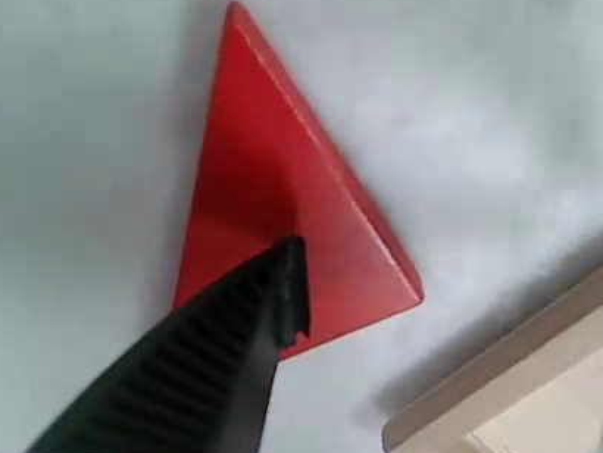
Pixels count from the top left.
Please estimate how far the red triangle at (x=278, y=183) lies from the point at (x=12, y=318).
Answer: Approximately 2.9 inches
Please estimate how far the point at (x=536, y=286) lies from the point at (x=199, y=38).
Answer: Approximately 3.5 inches
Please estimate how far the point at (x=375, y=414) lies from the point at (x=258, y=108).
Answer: Approximately 3.5 inches
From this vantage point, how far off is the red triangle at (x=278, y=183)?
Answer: Approximately 5.1 inches
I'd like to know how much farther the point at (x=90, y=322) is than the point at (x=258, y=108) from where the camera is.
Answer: Approximately 1.5 inches
